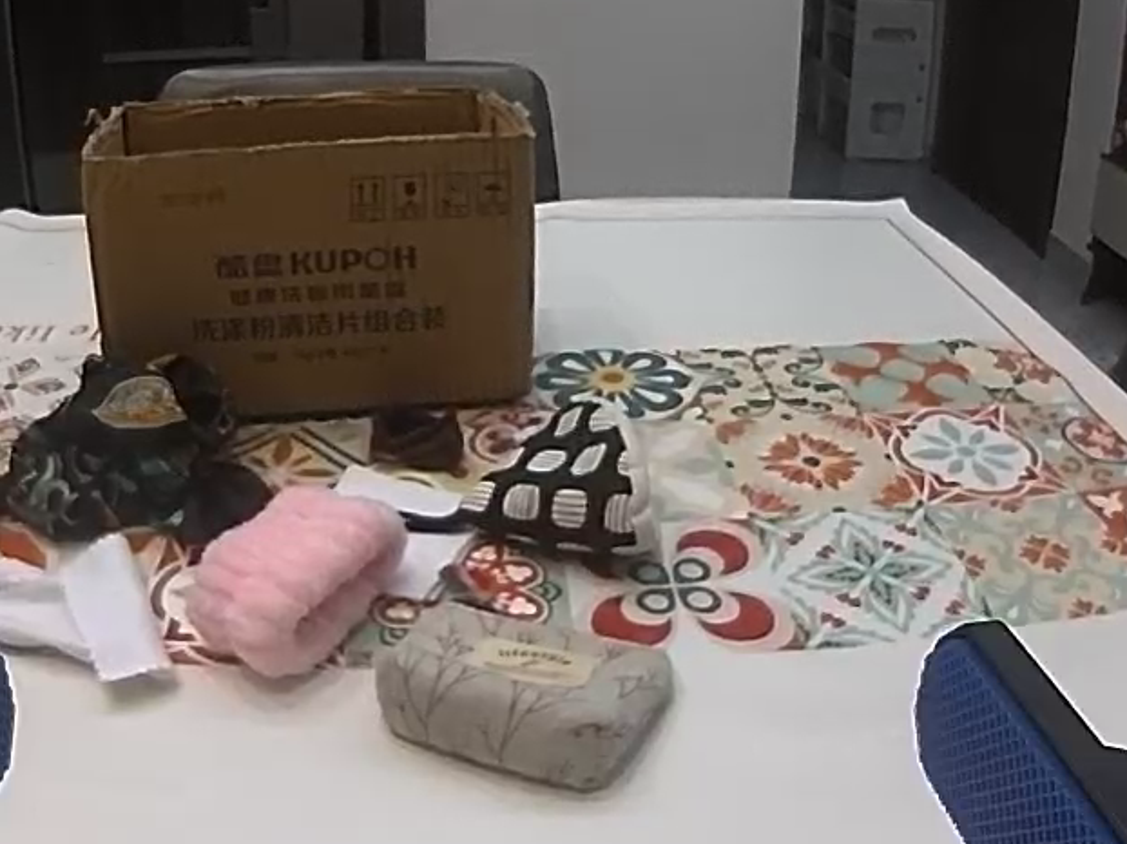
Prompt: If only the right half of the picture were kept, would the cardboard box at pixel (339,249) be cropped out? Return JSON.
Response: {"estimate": "yes"}

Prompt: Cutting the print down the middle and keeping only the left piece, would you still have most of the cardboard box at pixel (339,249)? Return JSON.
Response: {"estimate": "yes"}

